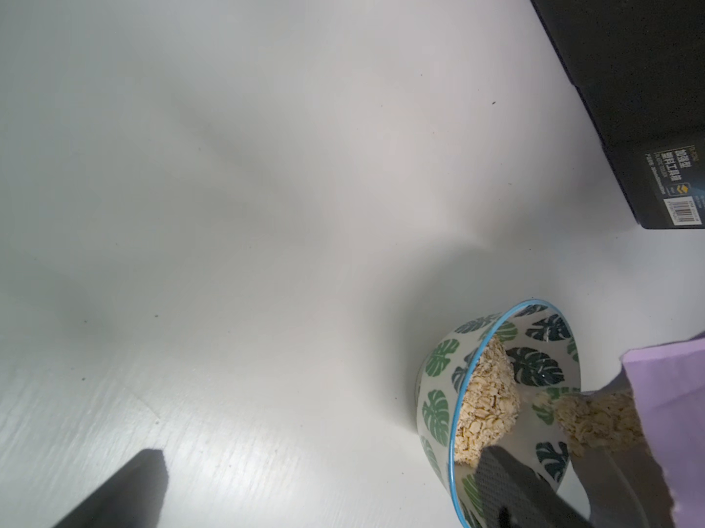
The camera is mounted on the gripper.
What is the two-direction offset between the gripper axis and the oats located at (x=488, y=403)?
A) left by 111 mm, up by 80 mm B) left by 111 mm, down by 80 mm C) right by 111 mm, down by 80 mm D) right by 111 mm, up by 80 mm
C) right by 111 mm, down by 80 mm
